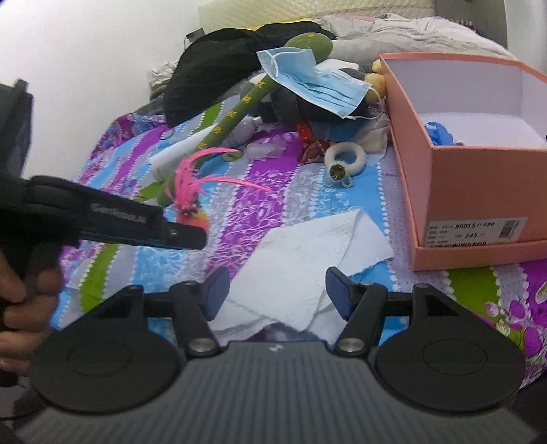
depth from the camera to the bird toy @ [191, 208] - 21.1 centimetres
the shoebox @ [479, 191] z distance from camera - 12.6 centimetres
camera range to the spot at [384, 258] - 20.6 centimetres
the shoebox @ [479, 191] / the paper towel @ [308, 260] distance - 14.9 centimetres
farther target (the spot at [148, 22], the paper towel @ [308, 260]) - the spot at [148, 22]
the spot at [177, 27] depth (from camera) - 163.0 centimetres
